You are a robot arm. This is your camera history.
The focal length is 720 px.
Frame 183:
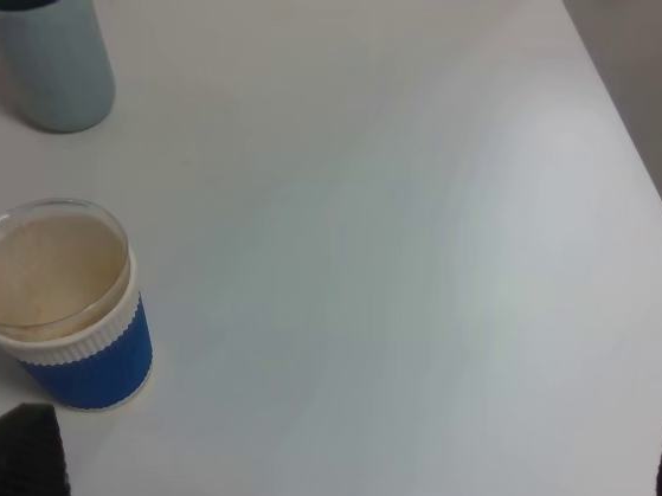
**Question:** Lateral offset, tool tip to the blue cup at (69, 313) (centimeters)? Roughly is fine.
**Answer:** 12 cm left

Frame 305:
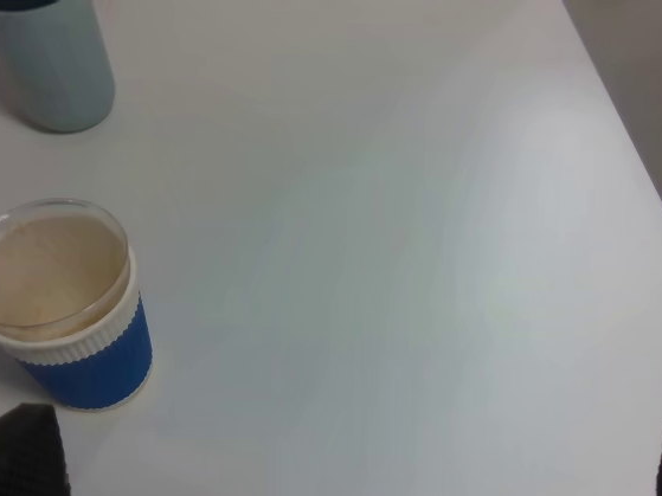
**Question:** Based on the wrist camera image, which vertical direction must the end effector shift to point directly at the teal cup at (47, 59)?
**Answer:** Up

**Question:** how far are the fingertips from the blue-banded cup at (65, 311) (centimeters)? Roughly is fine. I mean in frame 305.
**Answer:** Roughly 23 cm

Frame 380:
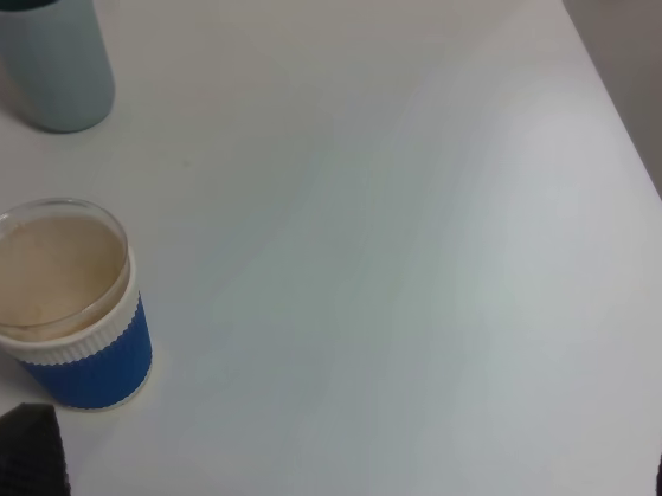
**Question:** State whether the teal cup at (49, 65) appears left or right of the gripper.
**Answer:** Left

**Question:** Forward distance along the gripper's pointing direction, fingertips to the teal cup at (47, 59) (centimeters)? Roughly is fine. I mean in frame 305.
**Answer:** Roughly 38 cm

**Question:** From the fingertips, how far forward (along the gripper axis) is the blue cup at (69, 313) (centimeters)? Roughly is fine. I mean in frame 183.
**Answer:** Roughly 19 cm

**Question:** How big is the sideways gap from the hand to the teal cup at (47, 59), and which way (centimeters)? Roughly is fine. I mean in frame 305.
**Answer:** 18 cm left

